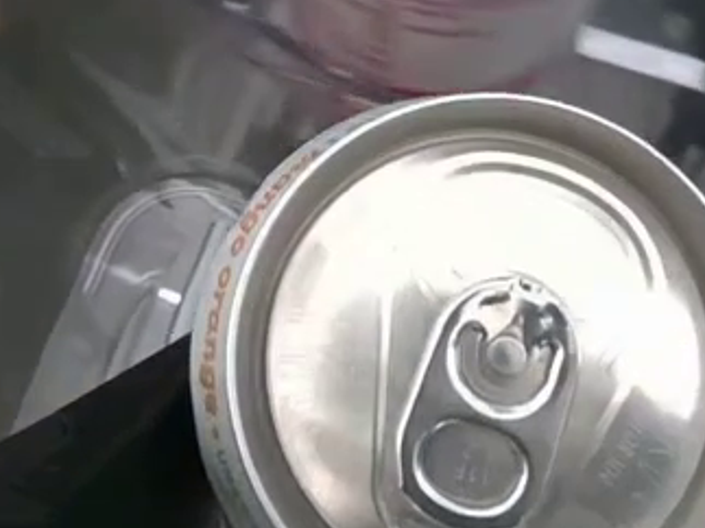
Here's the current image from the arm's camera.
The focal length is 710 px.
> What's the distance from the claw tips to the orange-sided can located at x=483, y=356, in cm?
Approx. 4.0 centimetres.
